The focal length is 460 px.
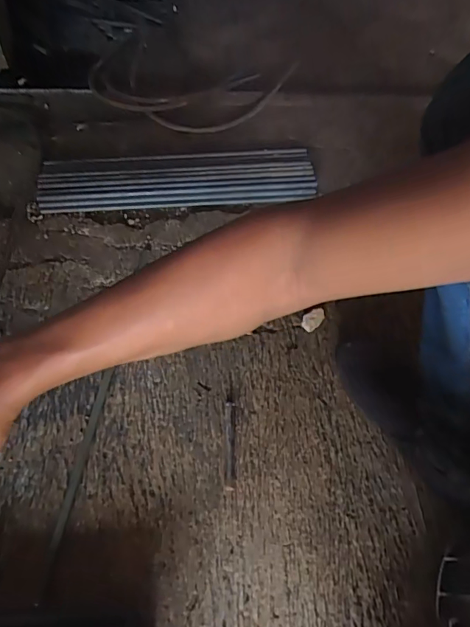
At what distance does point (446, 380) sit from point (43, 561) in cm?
49.6

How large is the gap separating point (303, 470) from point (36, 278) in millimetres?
511

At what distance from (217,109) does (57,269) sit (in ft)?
1.672

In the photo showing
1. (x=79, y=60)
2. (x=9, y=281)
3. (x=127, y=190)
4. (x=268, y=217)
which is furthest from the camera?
(x=79, y=60)

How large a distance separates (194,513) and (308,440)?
178 mm

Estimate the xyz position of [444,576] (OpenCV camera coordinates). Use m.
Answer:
(0.249, 0.312, 0.544)

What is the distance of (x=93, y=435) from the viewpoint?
2.029 feet

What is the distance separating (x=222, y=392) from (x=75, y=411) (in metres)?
0.205

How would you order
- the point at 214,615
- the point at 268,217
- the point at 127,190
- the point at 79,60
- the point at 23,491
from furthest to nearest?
the point at 79,60 > the point at 127,190 > the point at 23,491 > the point at 214,615 > the point at 268,217

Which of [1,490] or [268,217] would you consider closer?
[268,217]

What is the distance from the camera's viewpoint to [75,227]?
81.1 centimetres

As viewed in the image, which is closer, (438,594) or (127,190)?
(438,594)

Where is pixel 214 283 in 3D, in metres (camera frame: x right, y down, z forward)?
(-0.014, -0.021, 0.326)

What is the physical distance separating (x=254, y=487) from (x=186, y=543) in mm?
107

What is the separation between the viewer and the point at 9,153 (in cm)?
89.7

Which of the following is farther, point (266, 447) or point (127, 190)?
point (127, 190)

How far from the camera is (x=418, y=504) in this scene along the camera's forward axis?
0.592 meters

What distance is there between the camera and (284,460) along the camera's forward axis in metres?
0.613

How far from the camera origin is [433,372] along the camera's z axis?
481 millimetres

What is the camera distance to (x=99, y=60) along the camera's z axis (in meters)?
1.104

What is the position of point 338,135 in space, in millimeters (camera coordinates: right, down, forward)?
(224, -385, 990)

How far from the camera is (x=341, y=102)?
1037mm

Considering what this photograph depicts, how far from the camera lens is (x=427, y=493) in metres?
0.589
